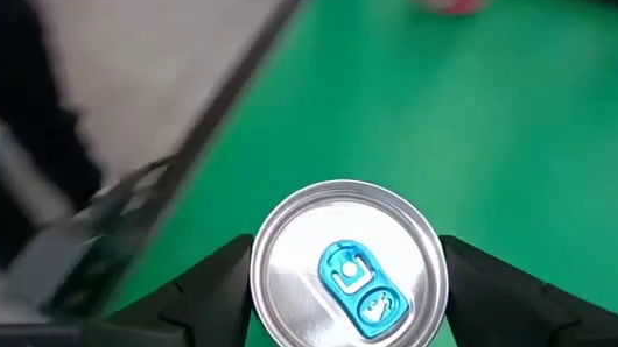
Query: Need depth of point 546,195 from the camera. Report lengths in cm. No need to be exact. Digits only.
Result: 27
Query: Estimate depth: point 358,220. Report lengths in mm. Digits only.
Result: 100
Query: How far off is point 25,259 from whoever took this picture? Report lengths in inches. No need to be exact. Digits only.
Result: 7
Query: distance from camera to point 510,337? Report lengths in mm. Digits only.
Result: 69
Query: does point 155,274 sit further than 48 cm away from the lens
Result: Nope.
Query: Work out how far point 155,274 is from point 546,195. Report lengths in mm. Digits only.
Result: 276
